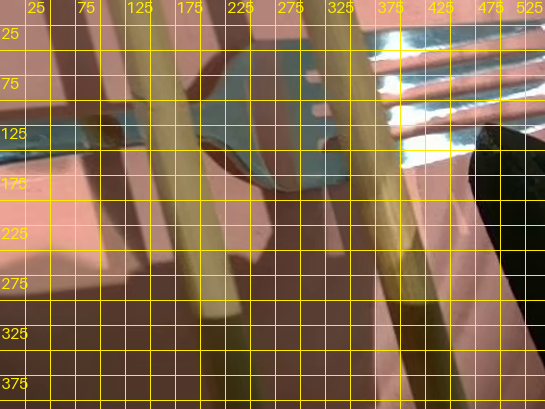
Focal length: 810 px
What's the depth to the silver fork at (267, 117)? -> 14.9 centimetres.
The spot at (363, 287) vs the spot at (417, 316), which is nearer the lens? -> The spot at (417, 316).
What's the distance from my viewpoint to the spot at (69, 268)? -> 13.5 centimetres.
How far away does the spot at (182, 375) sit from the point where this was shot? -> 14.0 centimetres.
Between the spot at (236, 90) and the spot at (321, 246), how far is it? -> 3.3 centimetres.
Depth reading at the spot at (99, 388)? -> 13.5 centimetres.
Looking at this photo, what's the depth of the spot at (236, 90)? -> 14.7 centimetres.
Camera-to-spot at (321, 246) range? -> 15.4 centimetres.
